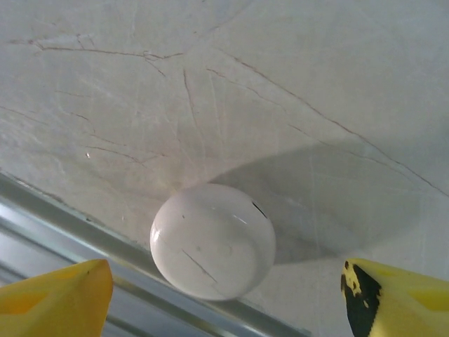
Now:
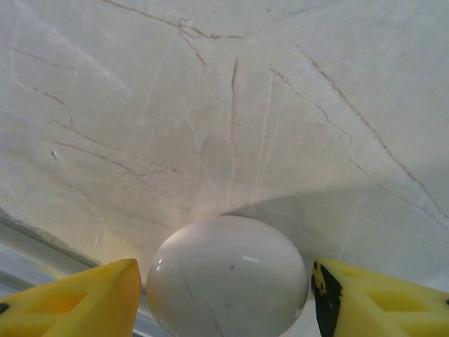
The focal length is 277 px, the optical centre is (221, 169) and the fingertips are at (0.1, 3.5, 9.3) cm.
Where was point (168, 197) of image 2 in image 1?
[163, 176]
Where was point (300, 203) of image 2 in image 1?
[262, 168]
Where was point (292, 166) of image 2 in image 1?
[245, 137]
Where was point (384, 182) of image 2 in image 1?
[325, 139]
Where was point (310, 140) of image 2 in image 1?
[252, 114]
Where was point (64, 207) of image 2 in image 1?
[98, 194]
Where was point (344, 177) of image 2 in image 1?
[290, 140]
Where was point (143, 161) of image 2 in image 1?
[141, 150]
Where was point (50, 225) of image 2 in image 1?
[92, 209]
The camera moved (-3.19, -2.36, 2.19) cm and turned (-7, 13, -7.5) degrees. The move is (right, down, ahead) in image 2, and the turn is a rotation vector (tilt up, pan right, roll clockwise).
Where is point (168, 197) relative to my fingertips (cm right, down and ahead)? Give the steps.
In image 1: (163, 176)
Lens distortion: small
Without the rotation = (163, 176) rotated by (7, -13, 7.5) degrees = (94, 129)
Disparity in x = 94 - 168 = -74 px
Pixels from centre = 94 - 221 = -127 px
Depth = (focal length * move right - pixels from centre * move ahead) / disparity = (277 * (-3.19) - (-127) * 2.19) / (-74) = (-883.63 - (-278.13)) / (-74) = -605.5 / (-74) = 8.2 cm
Right of the camera = (x - centre x) * depth / focal length = (168 - 221) * 8.2 / 277 = -1.6 cm
Down from the camera = (y - centre y) * depth / focal length = (197 - 169) * 8.2 / 277 = 0.8 cm
Offset = (right, down, depth) - fingertips = (-1.6, 0.8, 8.2) - (0.1, 3.5, 9.3) = (-1.7, -2.7, -1.1) cm
Between the fingers? no
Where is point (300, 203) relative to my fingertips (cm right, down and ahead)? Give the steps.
In image 1: (262, 168)
Lens distortion: small
Without the rotation = (262, 168) rotated by (7, -13, 7.5) degrees = (201, 135)
Disparity in x = 201 - 300 = -99 px
Pixels from centre = 201 - 221 = -20 px
Depth = (focal length * move right - pixels from centre * move ahead) / disparity = (277 * (-3.19) - (-20) * 2.19) / (-99) = (-883.63 - (-43.8)) / (-99) = -839.83 / (-99) = 8.5 cm
Right of the camera = (x - centre x) * depth / focal length = (300 - 221) * 8.5 / 277 = 2.4 cm
Down from the camera = (y - centre y) * depth / focal length = (203 - 169) * 8.5 / 277 = 1.0 cm
Offset = (right, down, depth) - fingertips = (2.4, 1.0, 8.5) - (0.1, 3.5, 9.3) = (2.3, -2.5, -0.8) cm
Between the fingers? no
